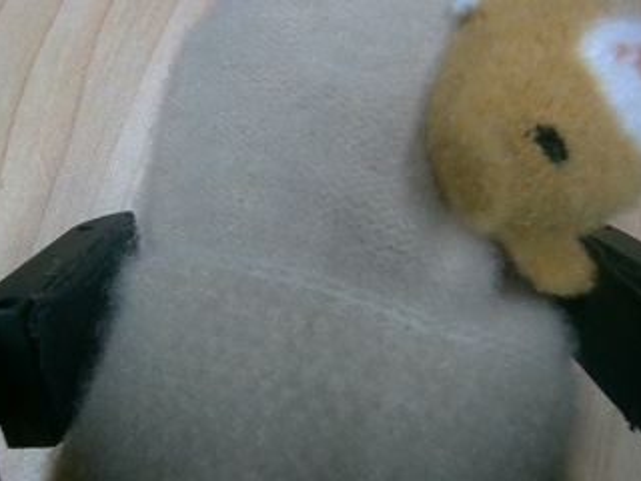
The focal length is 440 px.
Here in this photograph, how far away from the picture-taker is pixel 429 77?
0.244 feet

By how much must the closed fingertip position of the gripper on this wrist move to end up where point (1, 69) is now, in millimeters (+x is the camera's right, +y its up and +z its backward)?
(-83, 40, -1)

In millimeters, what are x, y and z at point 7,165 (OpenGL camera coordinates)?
(-77, 18, -103)

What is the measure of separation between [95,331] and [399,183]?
0.186ft

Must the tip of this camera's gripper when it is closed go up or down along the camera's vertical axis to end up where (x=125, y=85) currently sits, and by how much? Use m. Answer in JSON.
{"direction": "up", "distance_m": 0.035}

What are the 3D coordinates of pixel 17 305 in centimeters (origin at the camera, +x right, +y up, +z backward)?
(-4.2, -0.9, -5.9)

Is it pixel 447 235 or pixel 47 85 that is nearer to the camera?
pixel 447 235

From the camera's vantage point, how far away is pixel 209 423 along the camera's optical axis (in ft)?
0.205

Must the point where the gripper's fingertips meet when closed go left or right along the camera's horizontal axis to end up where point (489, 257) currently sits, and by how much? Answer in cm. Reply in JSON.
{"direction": "right", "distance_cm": 2.7}

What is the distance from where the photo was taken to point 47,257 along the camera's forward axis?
7.3 centimetres

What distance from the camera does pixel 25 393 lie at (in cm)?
6.2

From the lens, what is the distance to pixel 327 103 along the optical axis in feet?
0.239

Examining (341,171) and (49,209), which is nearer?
(341,171)

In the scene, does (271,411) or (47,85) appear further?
(47,85)

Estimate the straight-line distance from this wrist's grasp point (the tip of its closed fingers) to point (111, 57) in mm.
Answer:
70

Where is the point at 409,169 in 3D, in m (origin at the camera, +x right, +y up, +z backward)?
(0.014, 0.012, -0.071)

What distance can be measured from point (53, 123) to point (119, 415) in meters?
0.077

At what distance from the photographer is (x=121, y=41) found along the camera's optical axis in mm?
111

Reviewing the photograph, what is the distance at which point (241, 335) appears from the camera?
0.065 metres

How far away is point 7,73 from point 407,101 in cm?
10.3

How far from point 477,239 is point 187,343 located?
4.9 cm

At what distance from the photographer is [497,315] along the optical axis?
7.1 centimetres

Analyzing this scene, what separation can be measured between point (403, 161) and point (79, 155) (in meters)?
0.080

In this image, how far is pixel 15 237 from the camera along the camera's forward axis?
0.099m

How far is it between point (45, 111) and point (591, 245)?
125mm
